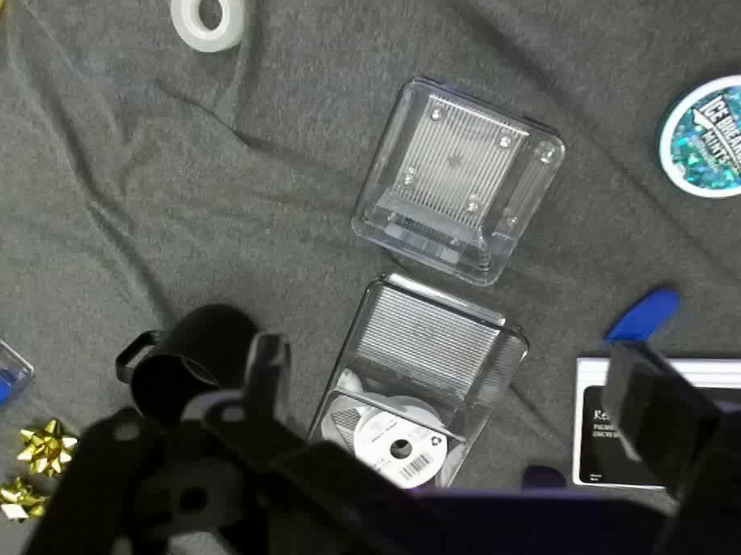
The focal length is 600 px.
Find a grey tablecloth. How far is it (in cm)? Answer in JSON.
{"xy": [277, 195], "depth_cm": 49.3}
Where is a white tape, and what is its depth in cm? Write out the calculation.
Pixel: (205, 40)
Endpoints: (174, 26), (244, 26)
Size in the image = 244 - 174 = 70 px
Real size ≈ 5.4 cm
Depth = focal length · real size / size in the image = 600 · 5.4 / 70 = 46.3 cm
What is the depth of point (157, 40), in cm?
46.1
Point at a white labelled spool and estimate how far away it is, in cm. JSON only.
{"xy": [382, 442], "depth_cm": 55.2}
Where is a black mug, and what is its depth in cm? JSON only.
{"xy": [213, 332], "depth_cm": 49.9}
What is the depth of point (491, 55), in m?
0.413
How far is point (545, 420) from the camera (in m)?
0.530
